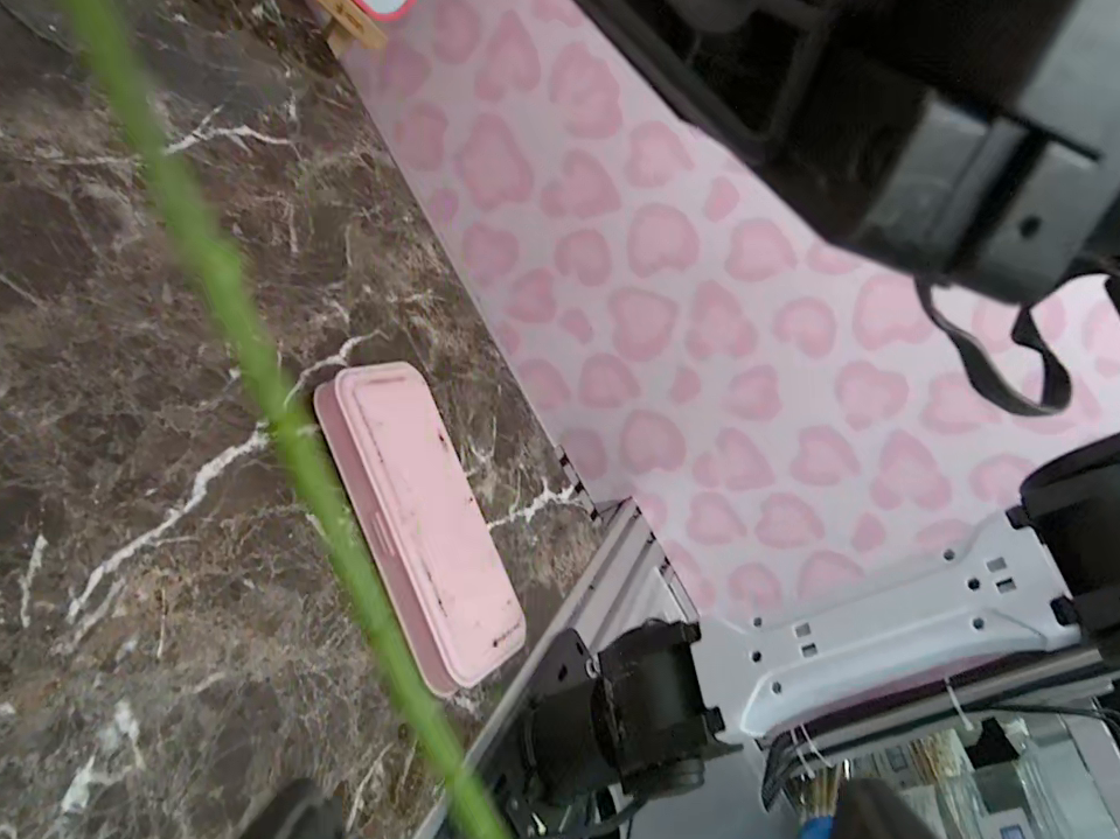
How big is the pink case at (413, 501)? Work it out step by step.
Physical size: about 20.3 cm
Edge pixels: (358, 368), (486, 676)
Apparent size = sqrt((486 - 358)^2 + (676 - 368)^2) = 334 px
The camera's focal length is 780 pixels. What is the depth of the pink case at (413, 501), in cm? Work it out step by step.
Depth = focal length * physical size / apparent size = 780 * 20.3 / 334 = 47.4 cm
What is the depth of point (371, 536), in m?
0.493
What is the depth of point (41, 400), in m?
0.367
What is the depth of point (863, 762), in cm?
87.2
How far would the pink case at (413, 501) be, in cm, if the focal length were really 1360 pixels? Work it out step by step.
Depth = focal length * physical size / apparent size = 1360 * 20.3 / 334 = 82.7 cm
